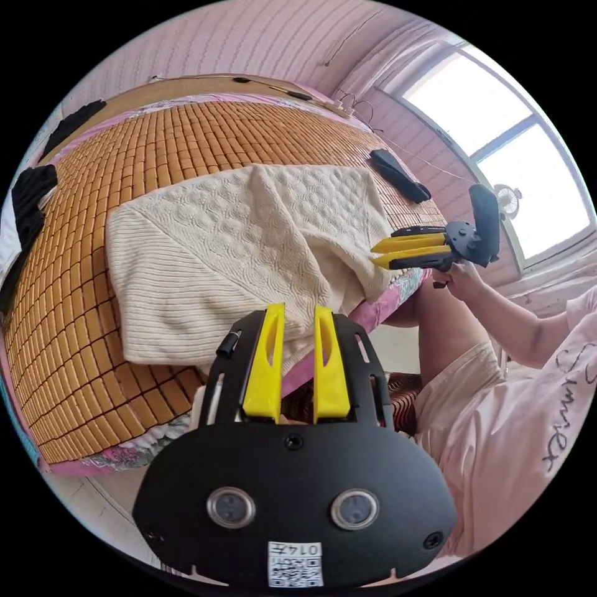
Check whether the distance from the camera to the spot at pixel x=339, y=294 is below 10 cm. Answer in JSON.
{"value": false}
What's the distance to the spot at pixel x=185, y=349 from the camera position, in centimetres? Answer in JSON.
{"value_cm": 13.0}
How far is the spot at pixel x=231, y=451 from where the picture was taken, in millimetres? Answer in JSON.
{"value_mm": 41}
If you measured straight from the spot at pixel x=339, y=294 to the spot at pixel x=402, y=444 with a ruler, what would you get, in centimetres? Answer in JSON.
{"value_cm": 20.2}
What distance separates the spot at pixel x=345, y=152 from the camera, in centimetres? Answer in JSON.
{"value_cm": 44.6}
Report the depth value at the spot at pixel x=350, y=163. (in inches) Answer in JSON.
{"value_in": 17.0}
